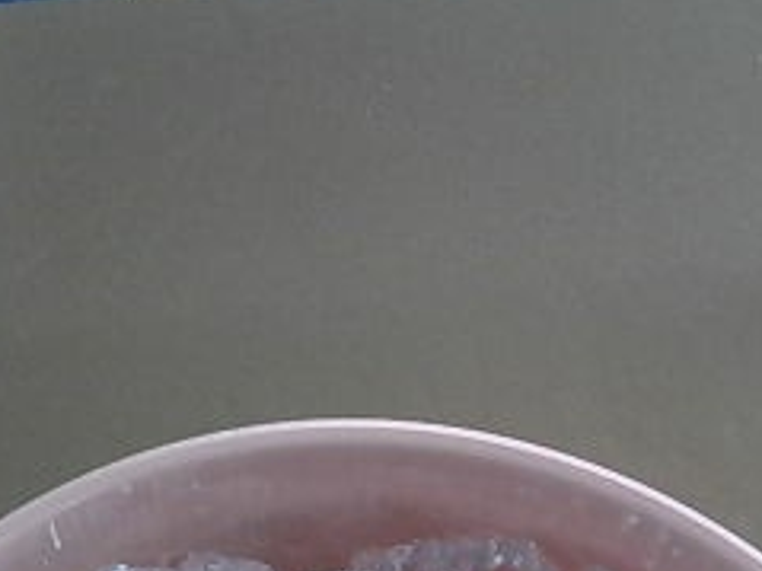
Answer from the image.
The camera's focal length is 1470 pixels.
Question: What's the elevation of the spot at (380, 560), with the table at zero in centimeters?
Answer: 4.7

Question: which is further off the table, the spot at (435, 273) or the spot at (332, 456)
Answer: spot at (332, 456)

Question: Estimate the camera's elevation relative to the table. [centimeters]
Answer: 32.2

